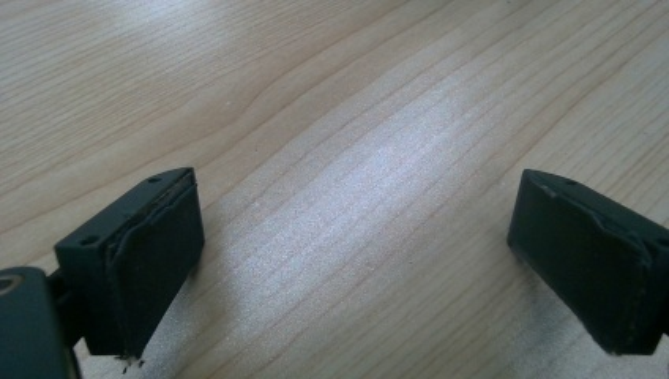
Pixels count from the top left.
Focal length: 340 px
The distance between the lens and the spot at pixel (363, 180) is 4 inches.
The spot at pixel (286, 105) appears at a camera distance of 5 inches.
Between the spot at pixel (617, 215) and the spot at pixel (395, 70), the one that comes first in depth is the spot at pixel (617, 215).
From the look of it, the spot at pixel (216, 240) is 4 inches from the camera.
